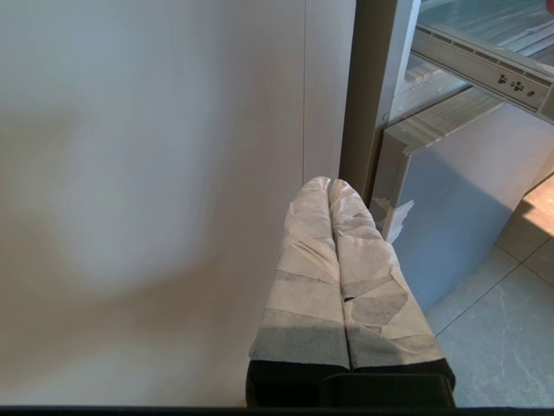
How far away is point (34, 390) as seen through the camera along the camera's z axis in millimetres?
465

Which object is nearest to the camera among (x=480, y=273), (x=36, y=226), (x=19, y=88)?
(x=19, y=88)

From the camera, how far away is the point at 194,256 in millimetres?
476

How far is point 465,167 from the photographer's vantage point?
593 mm

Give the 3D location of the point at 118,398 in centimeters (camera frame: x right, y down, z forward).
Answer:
(-24.4, 29.3, 58.6)

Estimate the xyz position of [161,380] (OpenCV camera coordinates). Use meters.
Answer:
(-0.191, 0.284, 0.628)

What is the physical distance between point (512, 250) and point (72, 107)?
1406 millimetres

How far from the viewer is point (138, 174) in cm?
35.4

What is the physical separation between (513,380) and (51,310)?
1.114 metres

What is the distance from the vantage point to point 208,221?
450 millimetres

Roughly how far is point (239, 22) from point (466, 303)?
44.75 inches

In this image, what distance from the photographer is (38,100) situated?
0.888ft

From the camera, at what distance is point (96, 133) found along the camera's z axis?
0.308 m

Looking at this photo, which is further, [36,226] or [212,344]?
[212,344]

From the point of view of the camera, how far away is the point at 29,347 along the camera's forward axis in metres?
0.415

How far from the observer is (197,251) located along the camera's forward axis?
471 mm

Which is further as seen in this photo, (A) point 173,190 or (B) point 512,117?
(B) point 512,117

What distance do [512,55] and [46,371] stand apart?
2.075ft

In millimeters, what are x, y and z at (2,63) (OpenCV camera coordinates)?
(-173, -91, 246)

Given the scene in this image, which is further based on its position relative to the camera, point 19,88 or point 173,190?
point 173,190

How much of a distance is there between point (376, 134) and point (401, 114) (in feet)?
0.149

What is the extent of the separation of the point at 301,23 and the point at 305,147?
0.150m

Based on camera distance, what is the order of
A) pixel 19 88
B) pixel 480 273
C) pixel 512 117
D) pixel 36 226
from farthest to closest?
pixel 480 273 > pixel 512 117 > pixel 36 226 > pixel 19 88
